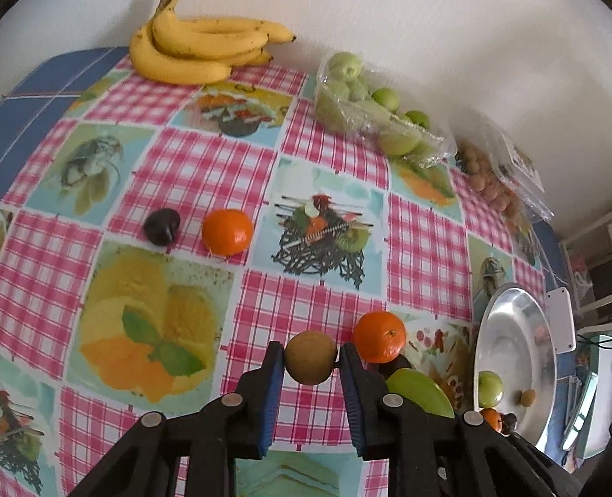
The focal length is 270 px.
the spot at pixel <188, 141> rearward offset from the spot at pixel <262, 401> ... 0.156 m
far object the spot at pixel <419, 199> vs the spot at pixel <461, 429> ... the spot at pixel <419, 199>
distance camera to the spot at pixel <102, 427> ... 0.114 m
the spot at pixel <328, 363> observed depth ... 0.111 m
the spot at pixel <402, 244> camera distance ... 0.259 m
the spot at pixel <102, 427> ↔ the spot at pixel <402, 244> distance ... 0.308 m
